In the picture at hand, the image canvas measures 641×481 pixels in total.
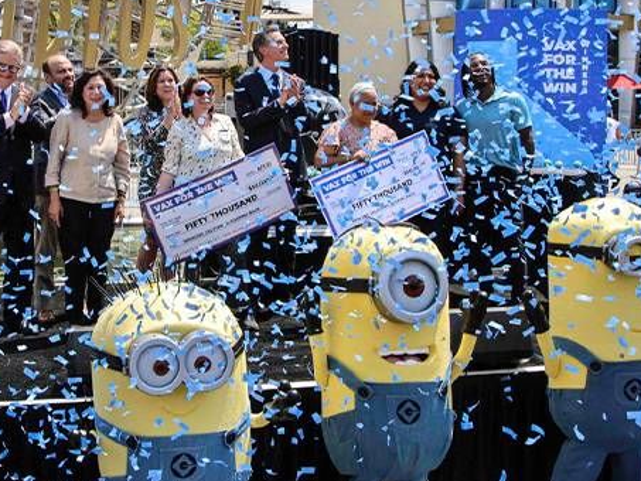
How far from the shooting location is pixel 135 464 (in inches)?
160

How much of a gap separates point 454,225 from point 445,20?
17.2m

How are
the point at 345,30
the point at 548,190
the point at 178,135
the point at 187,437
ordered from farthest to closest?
1. the point at 345,30
2. the point at 548,190
3. the point at 178,135
4. the point at 187,437

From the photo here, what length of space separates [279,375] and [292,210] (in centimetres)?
110

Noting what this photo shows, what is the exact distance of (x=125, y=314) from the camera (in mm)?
4059

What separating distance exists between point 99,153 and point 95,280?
0.82 metres

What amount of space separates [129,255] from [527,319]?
3.32 meters

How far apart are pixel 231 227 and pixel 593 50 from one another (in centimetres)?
498

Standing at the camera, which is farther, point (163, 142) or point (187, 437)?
point (163, 142)

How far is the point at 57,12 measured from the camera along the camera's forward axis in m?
6.63

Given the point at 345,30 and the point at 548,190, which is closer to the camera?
the point at 548,190

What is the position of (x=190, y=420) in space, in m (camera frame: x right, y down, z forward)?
(-0.47, 0.64, 4.07)

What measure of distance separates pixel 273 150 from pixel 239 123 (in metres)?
1.43

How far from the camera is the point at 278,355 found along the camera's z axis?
5.75 m

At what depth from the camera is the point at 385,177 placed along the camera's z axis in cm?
510

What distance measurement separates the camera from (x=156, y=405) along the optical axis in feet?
13.2

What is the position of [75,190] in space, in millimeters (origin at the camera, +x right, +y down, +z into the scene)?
(-1320, -266, 6011)

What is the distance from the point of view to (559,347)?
198 inches

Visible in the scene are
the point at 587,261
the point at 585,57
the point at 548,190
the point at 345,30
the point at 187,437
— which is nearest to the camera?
the point at 187,437

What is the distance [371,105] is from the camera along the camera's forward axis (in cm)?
651

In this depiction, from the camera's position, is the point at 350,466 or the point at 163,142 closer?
the point at 350,466

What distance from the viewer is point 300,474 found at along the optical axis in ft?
16.4

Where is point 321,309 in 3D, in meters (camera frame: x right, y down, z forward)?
(0.00, 0.27, 4.60)
